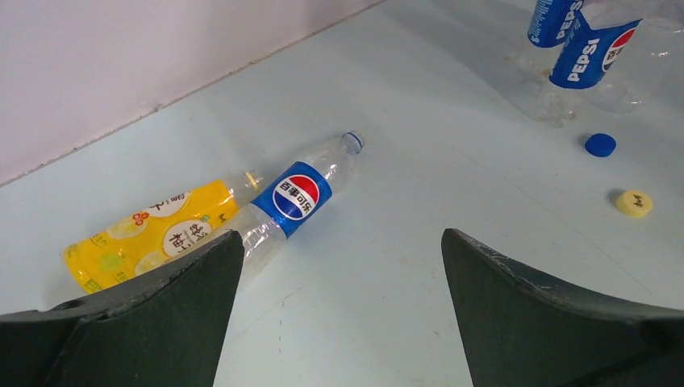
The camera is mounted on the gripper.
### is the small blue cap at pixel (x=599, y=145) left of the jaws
No

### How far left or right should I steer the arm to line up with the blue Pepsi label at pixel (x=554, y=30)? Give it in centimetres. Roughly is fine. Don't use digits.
Right: twenty-seven centimetres

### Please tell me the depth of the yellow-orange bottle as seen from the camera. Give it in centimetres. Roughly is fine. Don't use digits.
Thirty-five centimetres

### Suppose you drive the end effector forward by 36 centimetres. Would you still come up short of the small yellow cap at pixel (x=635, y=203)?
No

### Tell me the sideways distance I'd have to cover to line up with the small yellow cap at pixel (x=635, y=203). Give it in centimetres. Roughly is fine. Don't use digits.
Right: thirty-two centimetres

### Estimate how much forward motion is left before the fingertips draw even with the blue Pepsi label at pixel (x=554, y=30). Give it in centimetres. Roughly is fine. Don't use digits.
Thirty-five centimetres

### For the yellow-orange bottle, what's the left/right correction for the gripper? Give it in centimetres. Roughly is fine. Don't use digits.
Left: twenty-one centimetres

